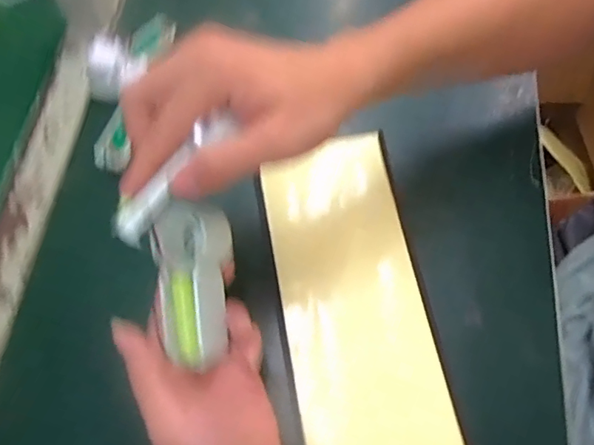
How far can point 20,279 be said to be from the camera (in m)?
0.406

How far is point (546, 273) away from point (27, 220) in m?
0.411

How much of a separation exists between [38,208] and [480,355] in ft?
1.201

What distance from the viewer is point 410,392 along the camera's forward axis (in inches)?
14.37

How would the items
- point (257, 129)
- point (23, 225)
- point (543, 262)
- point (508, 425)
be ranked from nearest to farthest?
point (257, 129), point (508, 425), point (543, 262), point (23, 225)

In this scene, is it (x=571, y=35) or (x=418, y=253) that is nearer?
(x=571, y=35)

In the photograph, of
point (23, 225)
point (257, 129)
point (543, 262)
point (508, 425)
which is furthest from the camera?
point (23, 225)

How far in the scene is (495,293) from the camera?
0.380 m

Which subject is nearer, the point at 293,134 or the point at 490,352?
the point at 293,134

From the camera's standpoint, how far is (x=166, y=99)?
0.286 meters

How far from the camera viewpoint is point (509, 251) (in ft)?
1.290

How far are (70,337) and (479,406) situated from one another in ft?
1.365

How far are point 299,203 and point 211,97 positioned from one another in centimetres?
15.4

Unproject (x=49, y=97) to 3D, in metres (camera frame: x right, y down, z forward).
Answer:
(-0.225, -0.113, 0.483)

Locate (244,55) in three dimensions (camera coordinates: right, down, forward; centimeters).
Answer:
(-2.8, -8.9, 28.1)

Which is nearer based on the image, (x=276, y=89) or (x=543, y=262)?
(x=276, y=89)

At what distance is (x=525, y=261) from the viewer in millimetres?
388

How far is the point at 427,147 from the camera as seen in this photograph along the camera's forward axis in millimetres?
442

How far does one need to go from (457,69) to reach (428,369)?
20.8cm

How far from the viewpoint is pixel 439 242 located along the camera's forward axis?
1.316 feet

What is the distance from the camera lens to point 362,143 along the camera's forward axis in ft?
1.426

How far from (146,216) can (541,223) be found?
0.982 ft

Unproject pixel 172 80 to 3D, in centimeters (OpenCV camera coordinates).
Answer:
(-6.6, -7.6, 28.2)
